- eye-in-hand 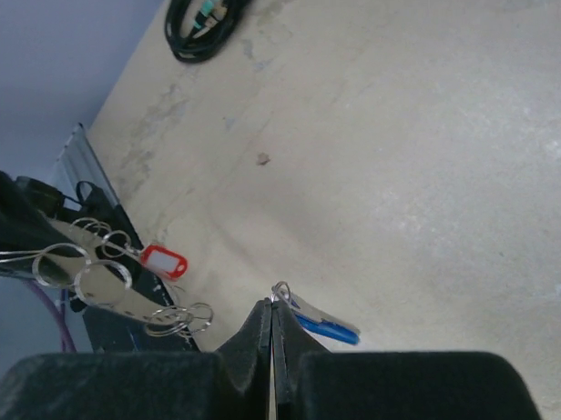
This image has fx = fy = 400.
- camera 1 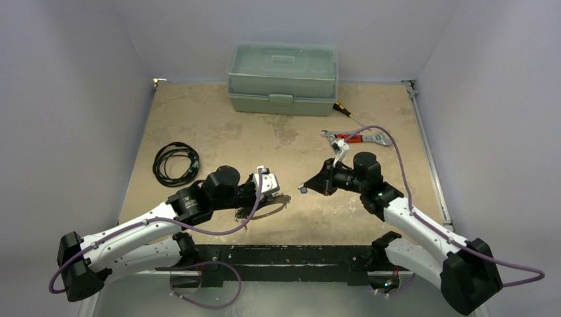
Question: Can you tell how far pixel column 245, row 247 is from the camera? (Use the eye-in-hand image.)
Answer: 36.5cm

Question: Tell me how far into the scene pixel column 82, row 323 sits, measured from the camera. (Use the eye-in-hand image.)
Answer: 49.9cm

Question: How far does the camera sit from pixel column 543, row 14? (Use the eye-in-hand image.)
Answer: 25.8cm

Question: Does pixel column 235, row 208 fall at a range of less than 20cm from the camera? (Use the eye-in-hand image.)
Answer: no

